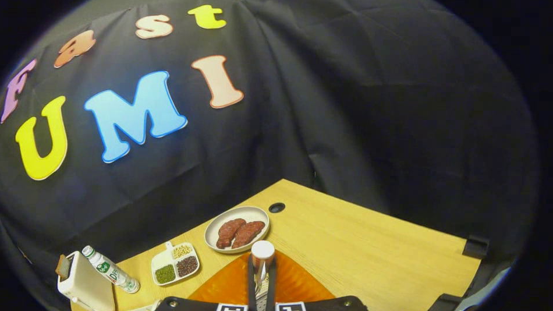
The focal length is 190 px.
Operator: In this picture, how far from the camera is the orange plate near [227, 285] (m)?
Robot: Estimated at 0.080 m.
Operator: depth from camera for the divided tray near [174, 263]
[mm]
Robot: About 378 mm.
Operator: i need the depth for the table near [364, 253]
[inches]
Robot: 12.8 in.
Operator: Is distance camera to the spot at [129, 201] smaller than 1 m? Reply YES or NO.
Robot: YES.
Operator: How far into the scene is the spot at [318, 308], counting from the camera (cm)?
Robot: Depth: 5.5 cm.
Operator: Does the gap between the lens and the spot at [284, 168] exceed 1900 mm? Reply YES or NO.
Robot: NO.
